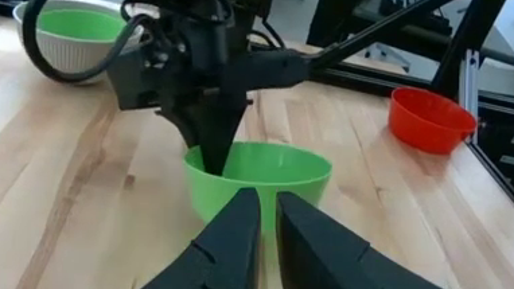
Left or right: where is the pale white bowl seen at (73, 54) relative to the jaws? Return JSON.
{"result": "left"}
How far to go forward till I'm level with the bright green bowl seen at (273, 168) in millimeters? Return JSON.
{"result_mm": 260}
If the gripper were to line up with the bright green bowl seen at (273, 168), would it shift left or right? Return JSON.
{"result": "right"}
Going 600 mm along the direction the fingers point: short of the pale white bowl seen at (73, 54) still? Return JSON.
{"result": false}
